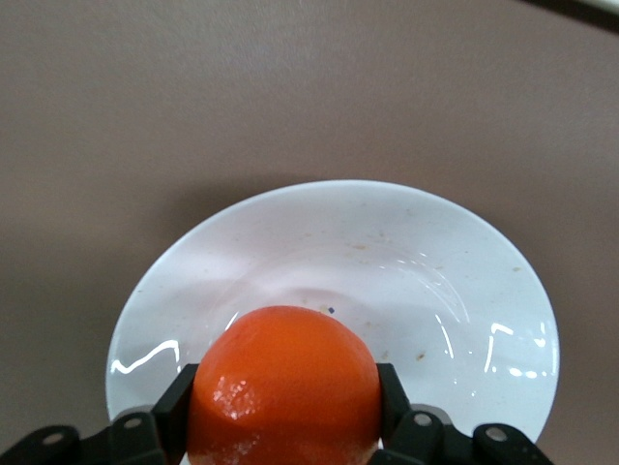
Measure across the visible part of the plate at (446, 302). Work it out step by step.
Real span: about 19.8 cm
Edges: (132, 294), (553, 315)
Span in pixels = sqrt((553 - 132)^2 + (315 - 294)^2) = 422 px
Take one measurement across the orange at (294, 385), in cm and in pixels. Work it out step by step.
Real span: about 6.2 cm
Edges: (193, 385), (379, 385)
Span in pixels = 379 - 193 = 186 px
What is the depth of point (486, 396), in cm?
20.3
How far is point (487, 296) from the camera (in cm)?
18.6
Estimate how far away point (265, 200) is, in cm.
15.6
